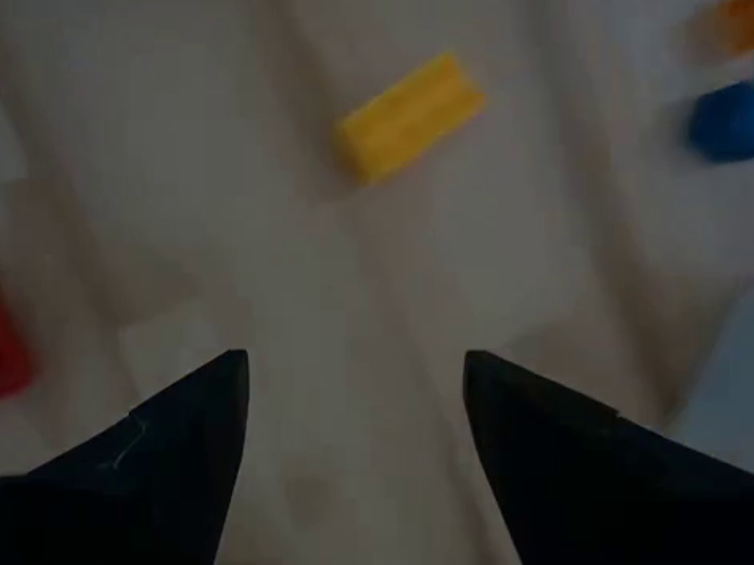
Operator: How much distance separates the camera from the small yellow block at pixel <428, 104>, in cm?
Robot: 23.8
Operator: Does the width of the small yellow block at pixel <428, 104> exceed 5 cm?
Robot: no
